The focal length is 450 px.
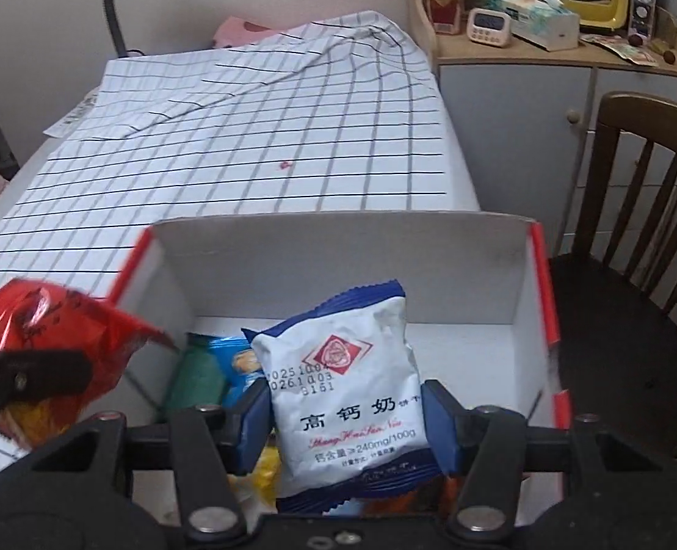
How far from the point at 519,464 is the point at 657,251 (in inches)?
32.88

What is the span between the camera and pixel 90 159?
666 millimetres

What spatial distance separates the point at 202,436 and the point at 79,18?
1.234 m

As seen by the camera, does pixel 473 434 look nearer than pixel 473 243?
Yes

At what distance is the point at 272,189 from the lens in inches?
20.27

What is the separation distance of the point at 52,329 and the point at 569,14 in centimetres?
85.1

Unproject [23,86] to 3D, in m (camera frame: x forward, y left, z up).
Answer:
(1.007, 0.919, 0.550)

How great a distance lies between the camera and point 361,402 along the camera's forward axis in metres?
0.134

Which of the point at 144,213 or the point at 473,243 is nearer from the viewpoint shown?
the point at 473,243

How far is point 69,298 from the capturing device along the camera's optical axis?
161 mm

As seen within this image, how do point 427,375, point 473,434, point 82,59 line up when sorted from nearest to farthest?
point 473,434, point 427,375, point 82,59

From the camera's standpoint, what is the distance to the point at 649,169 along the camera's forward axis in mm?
628

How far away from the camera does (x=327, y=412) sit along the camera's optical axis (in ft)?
0.434

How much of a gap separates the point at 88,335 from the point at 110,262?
1.155 feet

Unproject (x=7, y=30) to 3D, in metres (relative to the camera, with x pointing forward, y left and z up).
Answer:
(0.874, 0.926, 0.682)

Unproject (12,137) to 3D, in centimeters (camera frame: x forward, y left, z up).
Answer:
(112.6, 103.8, 44.2)

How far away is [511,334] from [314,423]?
0.246 metres

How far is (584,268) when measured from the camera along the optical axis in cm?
76.3

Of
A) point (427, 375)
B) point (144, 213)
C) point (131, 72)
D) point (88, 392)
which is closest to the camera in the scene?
point (88, 392)

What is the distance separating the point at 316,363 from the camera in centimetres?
13.9

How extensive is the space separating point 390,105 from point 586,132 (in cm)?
41.3

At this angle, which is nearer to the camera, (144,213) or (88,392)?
(88,392)

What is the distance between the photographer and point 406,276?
321 mm
